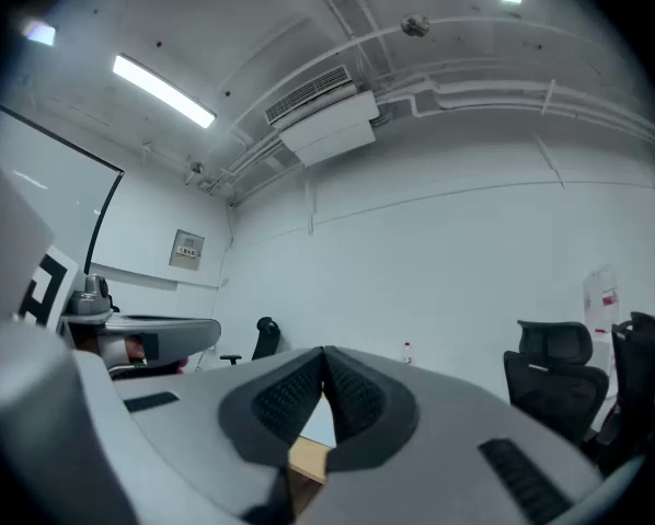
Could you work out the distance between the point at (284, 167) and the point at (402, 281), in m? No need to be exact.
I'd say 2.2 metres.
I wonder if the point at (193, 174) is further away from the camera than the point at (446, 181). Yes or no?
Yes
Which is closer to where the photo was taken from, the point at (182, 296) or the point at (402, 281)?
The point at (402, 281) sits closer.
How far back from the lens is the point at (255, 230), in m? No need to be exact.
Around 2.3 metres.
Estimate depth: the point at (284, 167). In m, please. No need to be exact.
Close to 2.2 metres.
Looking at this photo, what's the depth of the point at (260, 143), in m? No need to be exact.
Somewhere near 1.7 metres.
